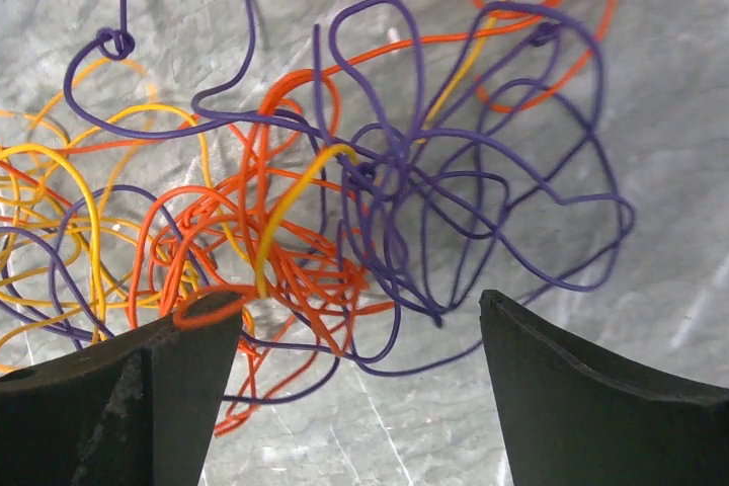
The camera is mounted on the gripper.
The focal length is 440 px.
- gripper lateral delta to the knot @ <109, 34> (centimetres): left 8.8
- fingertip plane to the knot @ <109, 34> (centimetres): 7.2
